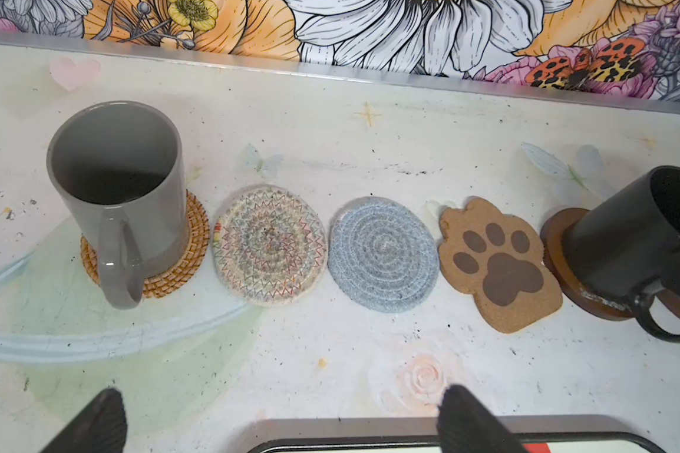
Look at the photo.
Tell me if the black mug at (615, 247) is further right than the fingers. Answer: yes
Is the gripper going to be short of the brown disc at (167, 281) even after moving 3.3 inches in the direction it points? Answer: yes
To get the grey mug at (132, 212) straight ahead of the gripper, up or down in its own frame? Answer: down
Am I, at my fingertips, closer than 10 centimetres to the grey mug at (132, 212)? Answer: no
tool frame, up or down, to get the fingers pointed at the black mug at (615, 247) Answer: down
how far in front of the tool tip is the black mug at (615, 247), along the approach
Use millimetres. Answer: 219 millimetres
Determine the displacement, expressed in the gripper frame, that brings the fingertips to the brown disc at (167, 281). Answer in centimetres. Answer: 9.5 centimetres to the left, 12.7 centimetres down, 20.3 centimetres forward
